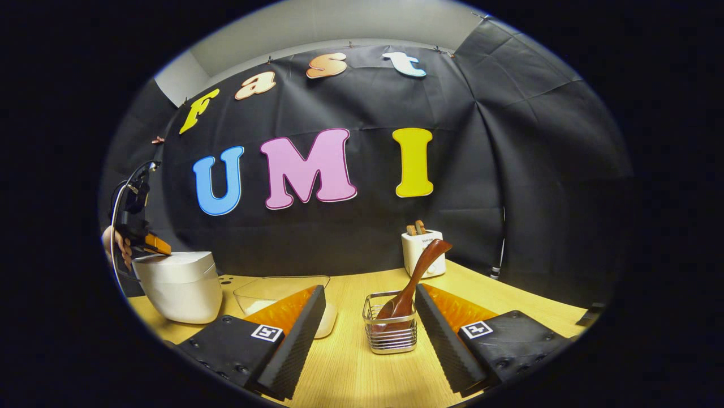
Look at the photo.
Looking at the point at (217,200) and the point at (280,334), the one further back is the point at (217,200).
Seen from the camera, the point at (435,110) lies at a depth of 643 mm.
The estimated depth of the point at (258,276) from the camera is 693 mm.
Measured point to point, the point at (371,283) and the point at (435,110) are 861 mm apart.
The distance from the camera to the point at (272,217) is 660 mm.
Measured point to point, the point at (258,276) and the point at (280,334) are 834 mm apart.
